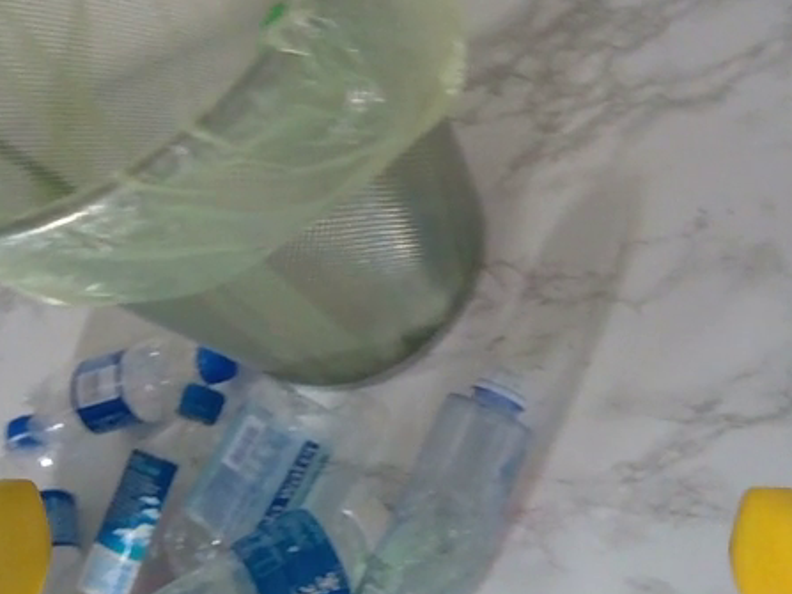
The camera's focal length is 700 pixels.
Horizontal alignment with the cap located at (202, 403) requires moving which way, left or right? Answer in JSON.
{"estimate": "left"}

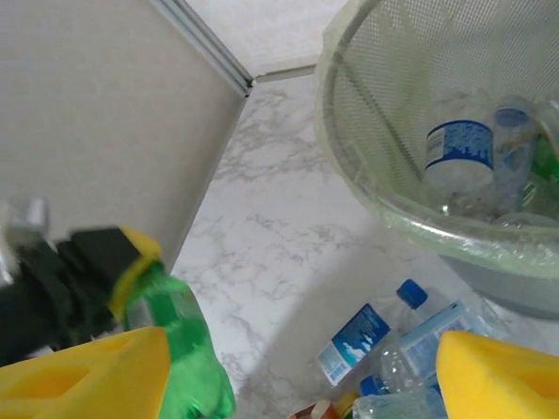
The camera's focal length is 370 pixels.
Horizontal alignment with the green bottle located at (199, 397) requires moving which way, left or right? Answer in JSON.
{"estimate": "left"}

